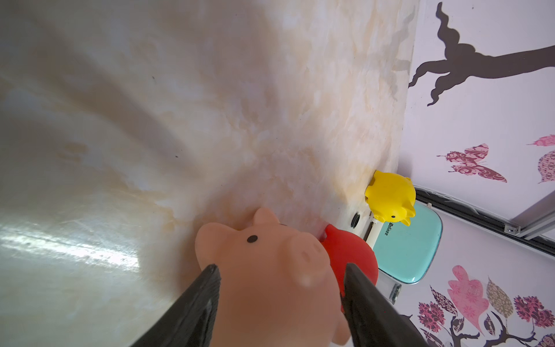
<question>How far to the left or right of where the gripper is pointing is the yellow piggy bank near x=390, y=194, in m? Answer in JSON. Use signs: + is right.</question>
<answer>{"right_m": 0.261}</answer>
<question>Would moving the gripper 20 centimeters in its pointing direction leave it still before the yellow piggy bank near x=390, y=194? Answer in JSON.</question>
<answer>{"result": true}</answer>
